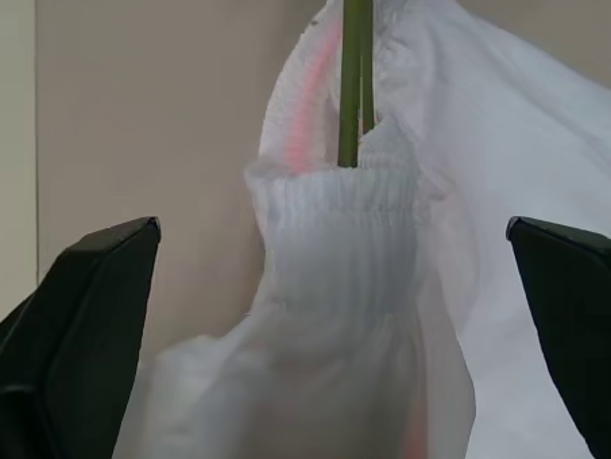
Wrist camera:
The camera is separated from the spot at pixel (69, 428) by 6.4 centimetres.
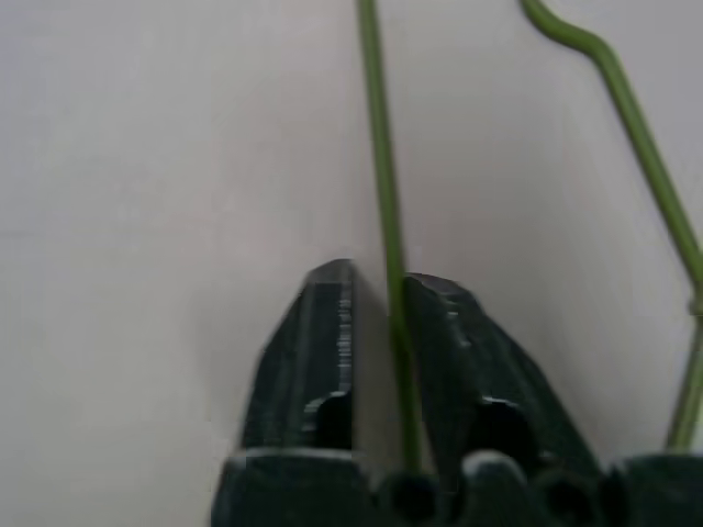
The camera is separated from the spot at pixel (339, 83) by 10.7 centimetres.
